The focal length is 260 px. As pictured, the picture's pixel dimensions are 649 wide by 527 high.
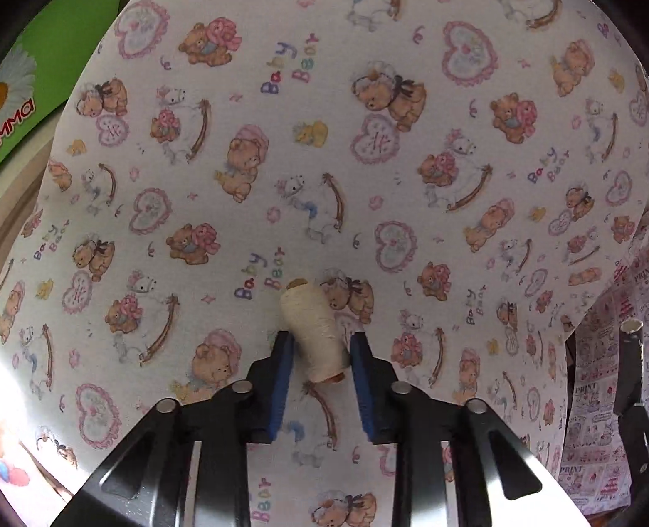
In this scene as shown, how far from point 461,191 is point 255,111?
12.8 centimetres

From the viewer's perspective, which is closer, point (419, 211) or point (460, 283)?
point (419, 211)

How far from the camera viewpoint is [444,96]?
3.89 inches

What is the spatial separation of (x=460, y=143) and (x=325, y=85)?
7.8 centimetres

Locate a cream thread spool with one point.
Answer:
(316, 334)

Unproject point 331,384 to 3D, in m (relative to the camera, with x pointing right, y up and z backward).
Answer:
(0.004, -0.064, -0.125)

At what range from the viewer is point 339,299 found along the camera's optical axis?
0.499 feet

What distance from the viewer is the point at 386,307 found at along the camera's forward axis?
15.9cm

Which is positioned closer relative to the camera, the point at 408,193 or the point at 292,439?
the point at 292,439

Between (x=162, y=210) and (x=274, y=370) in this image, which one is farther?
(x=162, y=210)

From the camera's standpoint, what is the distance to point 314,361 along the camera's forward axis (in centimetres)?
11.2

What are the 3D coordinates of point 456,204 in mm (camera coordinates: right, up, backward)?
(83, 38, -144)

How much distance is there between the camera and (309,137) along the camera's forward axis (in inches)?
4.93

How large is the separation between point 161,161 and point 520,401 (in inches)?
13.39

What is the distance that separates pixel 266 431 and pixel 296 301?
69 mm

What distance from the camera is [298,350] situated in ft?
0.419

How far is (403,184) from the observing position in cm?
14.0

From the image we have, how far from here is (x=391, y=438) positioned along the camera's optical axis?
62mm
